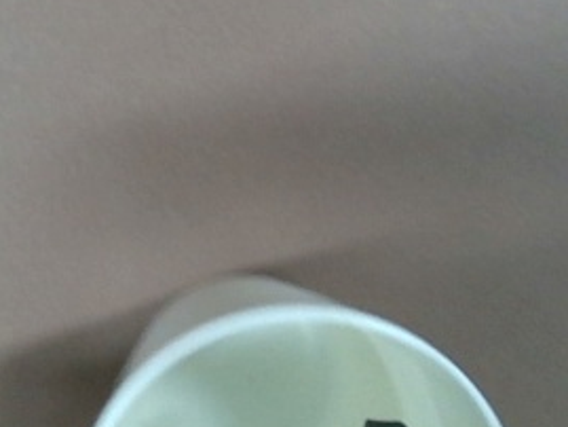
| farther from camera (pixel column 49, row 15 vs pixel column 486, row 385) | pixel column 486, row 385 |
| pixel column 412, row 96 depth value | 22.5 centimeters |
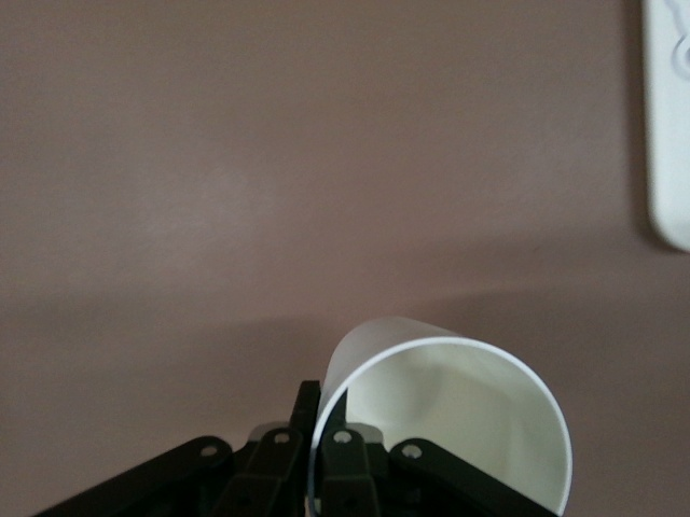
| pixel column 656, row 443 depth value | 30.4 centimeters |
